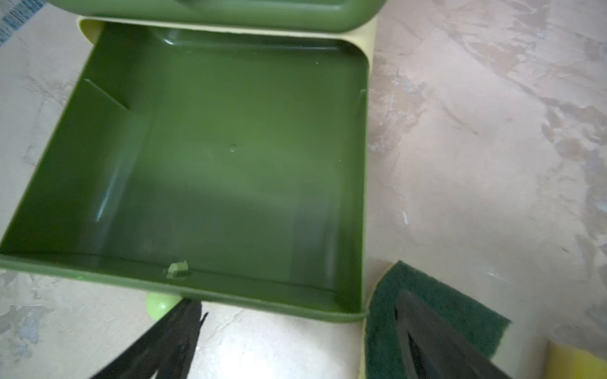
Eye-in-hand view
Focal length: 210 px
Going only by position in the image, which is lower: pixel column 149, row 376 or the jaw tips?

Pixel column 149, row 376.

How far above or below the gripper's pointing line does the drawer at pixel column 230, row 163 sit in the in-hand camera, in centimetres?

Up by 3.1 cm.

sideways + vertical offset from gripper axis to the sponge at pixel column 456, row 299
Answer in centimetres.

Right by 9.2 cm, down by 2.3 cm.

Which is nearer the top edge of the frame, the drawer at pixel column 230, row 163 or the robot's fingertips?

The drawer at pixel column 230, row 163.

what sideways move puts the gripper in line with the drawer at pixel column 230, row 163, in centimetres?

Left by 5.4 cm.

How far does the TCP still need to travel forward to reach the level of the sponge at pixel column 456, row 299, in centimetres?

2.3 cm.

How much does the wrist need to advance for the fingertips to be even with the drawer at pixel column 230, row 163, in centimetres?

9.0 cm.

